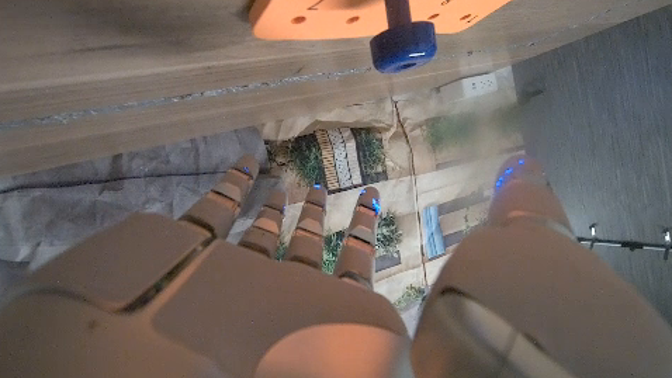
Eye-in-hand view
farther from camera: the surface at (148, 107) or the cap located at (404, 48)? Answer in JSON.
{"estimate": "surface at (148, 107)"}
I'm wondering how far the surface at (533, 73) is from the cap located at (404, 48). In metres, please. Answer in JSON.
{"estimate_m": 2.26}
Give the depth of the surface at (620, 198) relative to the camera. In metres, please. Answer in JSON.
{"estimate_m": 1.79}
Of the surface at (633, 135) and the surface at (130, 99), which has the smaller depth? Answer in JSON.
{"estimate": "surface at (130, 99)"}
